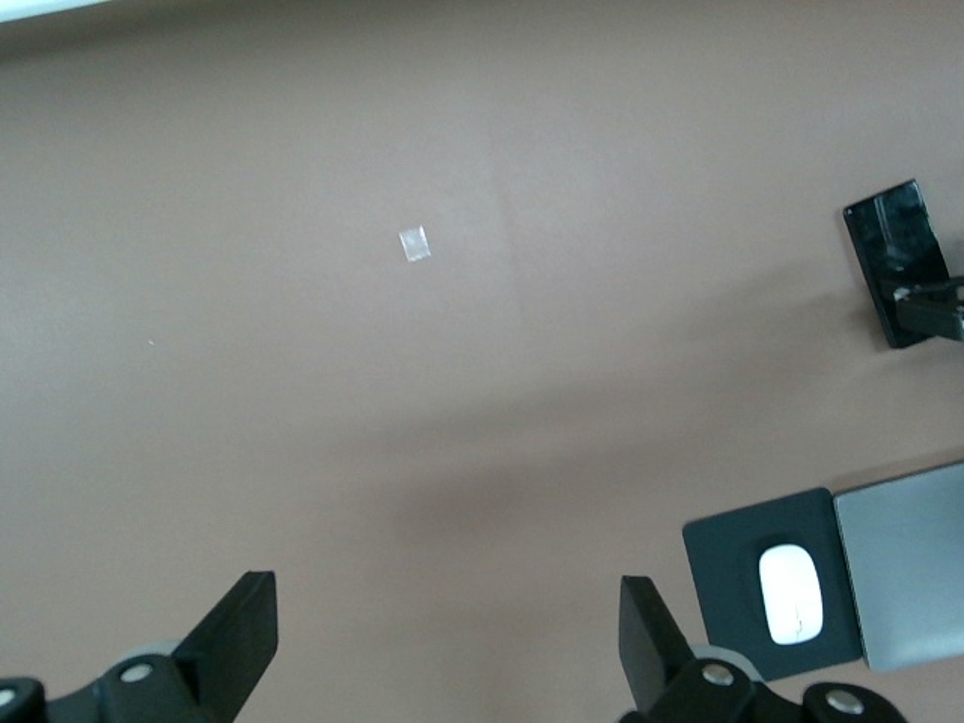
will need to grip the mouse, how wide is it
approximately 0.060 metres

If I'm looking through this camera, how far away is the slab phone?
approximately 0.582 metres

